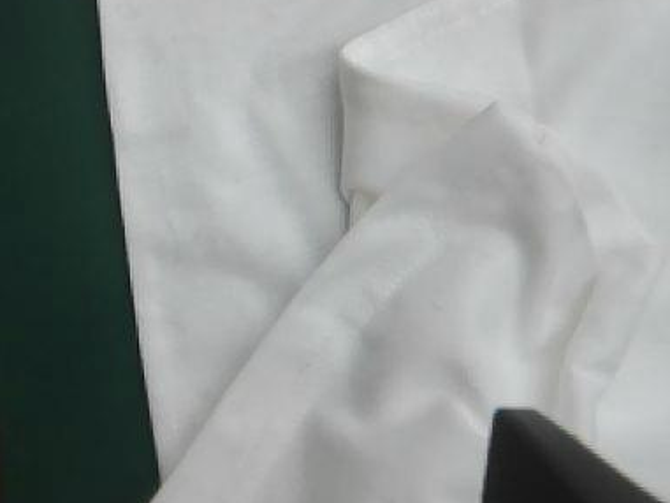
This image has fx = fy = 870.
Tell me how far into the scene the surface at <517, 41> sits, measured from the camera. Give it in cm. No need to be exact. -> Looks like 26 cm.
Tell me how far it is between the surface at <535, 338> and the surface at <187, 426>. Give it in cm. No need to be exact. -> Around 10 cm, point to point.
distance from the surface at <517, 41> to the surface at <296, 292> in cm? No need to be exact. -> The distance is about 10 cm.
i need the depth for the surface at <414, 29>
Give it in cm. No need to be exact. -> Maybe 25 cm.
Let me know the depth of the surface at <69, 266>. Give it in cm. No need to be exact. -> Estimated at 24 cm.
